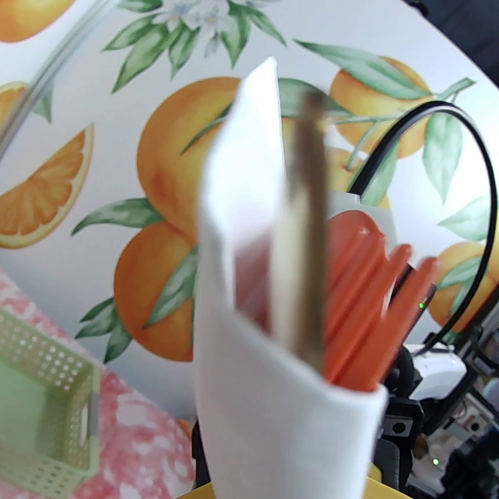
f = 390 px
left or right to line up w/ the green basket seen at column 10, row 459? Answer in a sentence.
Relative to my fingers, the green basket is on my left.
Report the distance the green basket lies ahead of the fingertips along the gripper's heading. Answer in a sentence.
Counting only the direction the gripper points, the green basket is ahead of the jaw tips by 11.6 centimetres.
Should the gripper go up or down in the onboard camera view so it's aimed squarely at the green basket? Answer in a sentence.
From the wrist cam's viewpoint, getting the tool on the green basket means going down.
